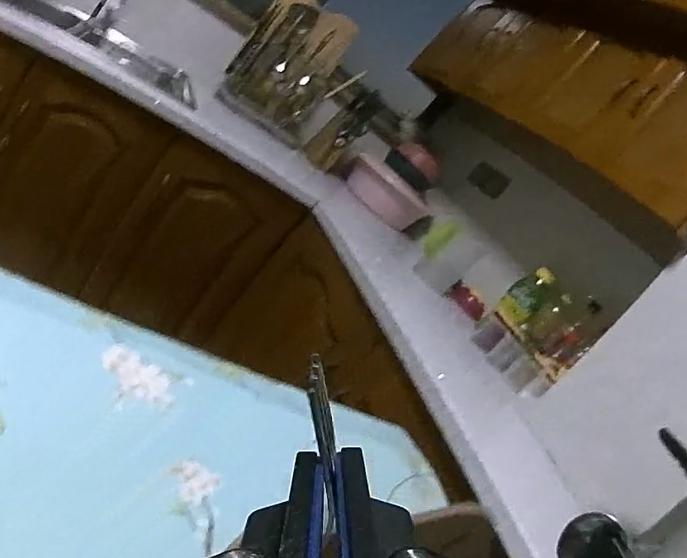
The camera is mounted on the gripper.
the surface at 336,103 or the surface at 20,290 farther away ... surface at 336,103
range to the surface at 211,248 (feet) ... 3.8
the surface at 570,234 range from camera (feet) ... 4.2
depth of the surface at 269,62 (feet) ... 4.3
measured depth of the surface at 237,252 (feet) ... 3.9
